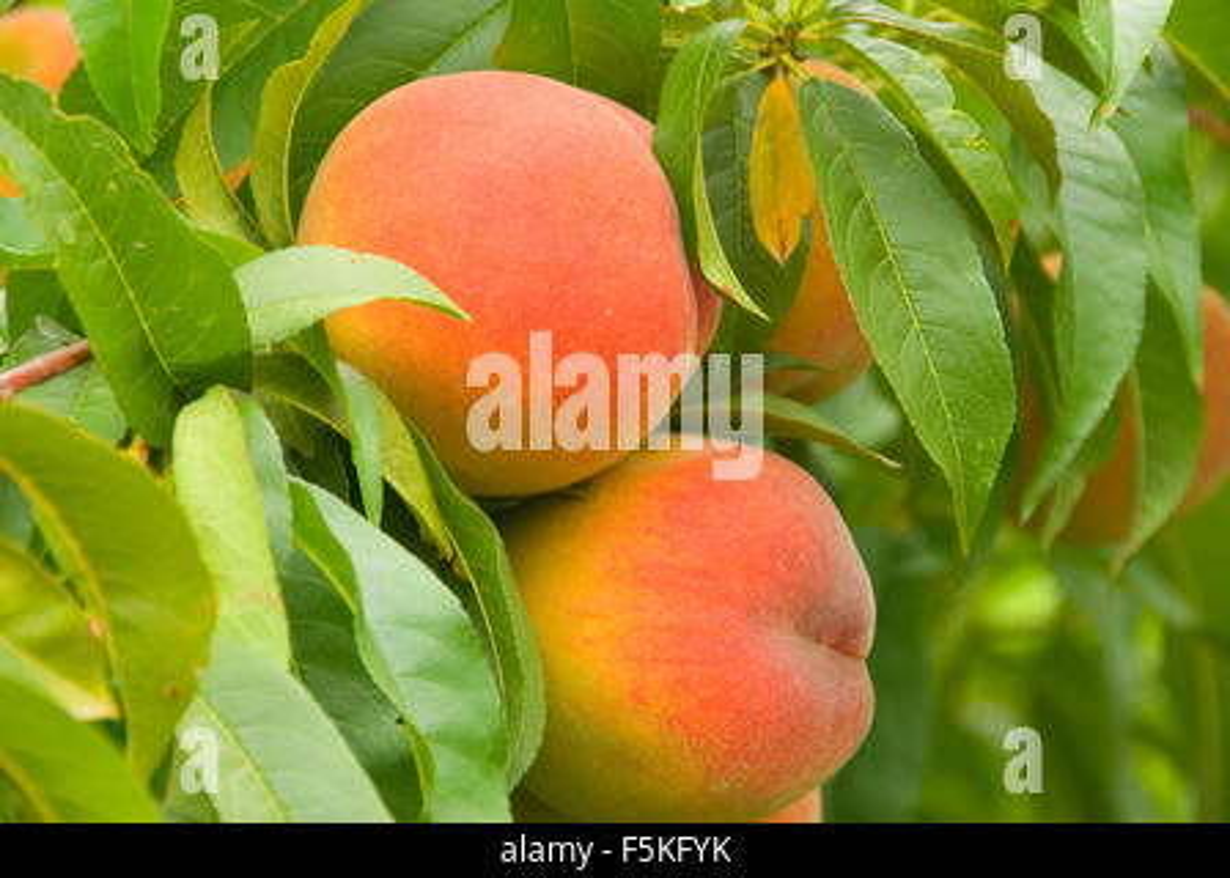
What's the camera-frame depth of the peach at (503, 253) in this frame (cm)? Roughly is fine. 45cm
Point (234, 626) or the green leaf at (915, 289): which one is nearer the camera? Point (234, 626)
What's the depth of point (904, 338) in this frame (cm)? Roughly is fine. 48cm
